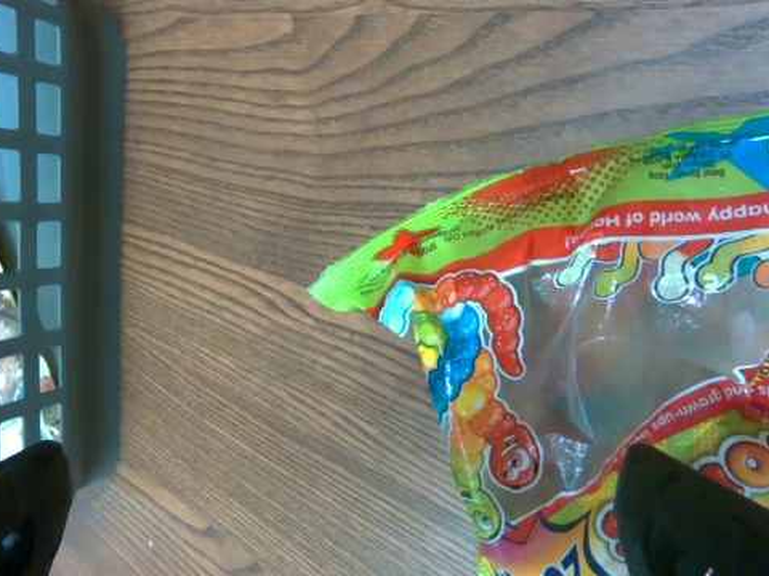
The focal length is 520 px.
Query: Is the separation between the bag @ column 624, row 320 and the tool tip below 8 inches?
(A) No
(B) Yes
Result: (B) Yes
